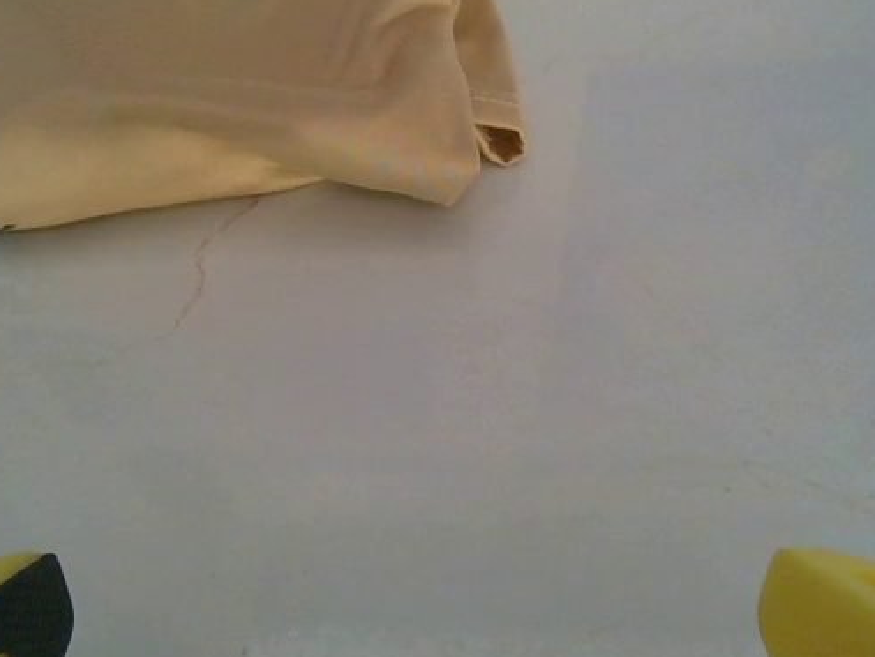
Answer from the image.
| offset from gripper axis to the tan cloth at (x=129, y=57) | left: 8.7 cm and up: 5.5 cm |
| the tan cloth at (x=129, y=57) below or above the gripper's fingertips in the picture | above |
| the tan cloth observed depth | 21.5 cm |
